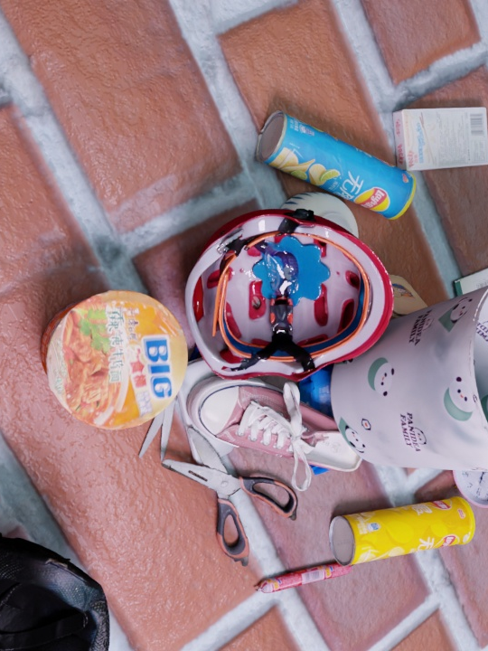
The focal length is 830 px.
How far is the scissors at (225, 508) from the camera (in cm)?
106.8
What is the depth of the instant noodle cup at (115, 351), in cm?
92.7
